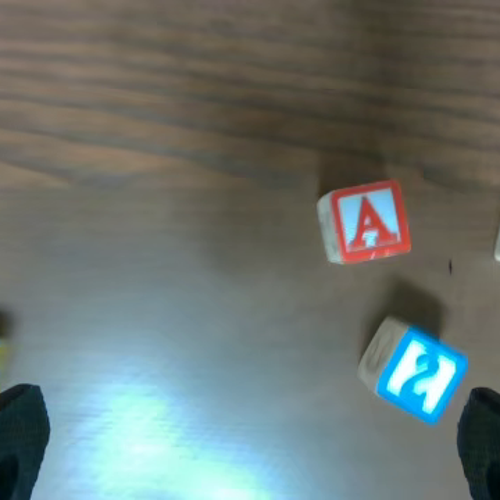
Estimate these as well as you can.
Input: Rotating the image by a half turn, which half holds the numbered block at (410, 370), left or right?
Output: left
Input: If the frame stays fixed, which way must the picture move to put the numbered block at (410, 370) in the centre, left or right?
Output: left
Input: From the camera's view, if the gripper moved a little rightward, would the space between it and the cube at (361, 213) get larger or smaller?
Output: smaller
